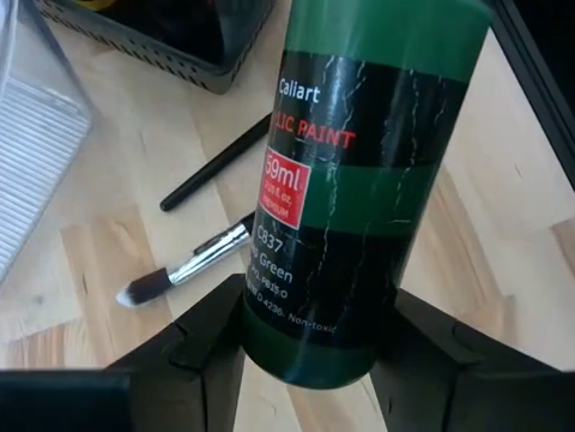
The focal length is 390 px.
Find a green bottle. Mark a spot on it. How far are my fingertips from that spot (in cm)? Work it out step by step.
Where the fingertips would meet: pixel (304, 287), depth ≈ 11.0 cm
Green bottle: pixel (361, 180), depth ≈ 6.7 cm
Forward = object depth − fingertip depth = 6.7 − 11.0 = -4.3 cm
Right of the fingertips ≈ 0.6 cm
Down from the fingertips ≈ -2.6 cm
Total distance = √(forward² + right² + down²) = √((-4.3)² + 0.6² + (-2.6)²) = 5.1 cm
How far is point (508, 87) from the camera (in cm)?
22.5
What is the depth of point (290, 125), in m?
0.07
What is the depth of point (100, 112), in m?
0.22
